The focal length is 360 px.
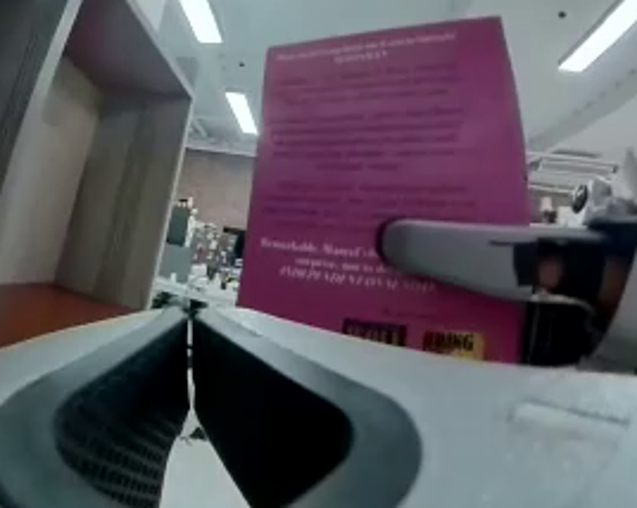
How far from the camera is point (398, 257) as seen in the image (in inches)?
7.68

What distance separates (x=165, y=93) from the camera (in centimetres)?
36.7

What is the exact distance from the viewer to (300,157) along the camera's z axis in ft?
0.717

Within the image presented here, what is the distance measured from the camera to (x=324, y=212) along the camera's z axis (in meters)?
0.216

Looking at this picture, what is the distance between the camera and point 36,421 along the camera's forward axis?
5.3 centimetres

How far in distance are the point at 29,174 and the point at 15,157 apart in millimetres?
184

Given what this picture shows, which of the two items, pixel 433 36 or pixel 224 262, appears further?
pixel 224 262

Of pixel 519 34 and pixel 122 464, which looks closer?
pixel 122 464

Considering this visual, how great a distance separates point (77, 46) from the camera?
249 mm

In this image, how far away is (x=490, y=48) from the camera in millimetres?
195

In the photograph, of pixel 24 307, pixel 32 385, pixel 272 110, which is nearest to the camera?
pixel 32 385

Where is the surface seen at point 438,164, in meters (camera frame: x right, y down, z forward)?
(0.067, -0.046, 0.202)

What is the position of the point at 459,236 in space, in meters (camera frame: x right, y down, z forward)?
(0.066, -0.006, 0.178)

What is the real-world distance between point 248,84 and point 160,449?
4129 mm

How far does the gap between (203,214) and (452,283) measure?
514.0cm

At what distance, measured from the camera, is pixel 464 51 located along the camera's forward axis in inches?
7.80

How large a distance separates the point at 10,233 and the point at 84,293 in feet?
0.425

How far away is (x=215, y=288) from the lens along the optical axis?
2.533 metres

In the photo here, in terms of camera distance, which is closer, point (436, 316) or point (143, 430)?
point (143, 430)

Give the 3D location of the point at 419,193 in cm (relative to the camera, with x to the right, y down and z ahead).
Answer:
(5.6, -3.1, 20.4)

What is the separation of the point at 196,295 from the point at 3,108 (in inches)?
95.01

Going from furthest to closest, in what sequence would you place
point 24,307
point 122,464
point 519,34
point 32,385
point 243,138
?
1. point 243,138
2. point 519,34
3. point 24,307
4. point 122,464
5. point 32,385

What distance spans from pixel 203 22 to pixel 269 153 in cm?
227.0
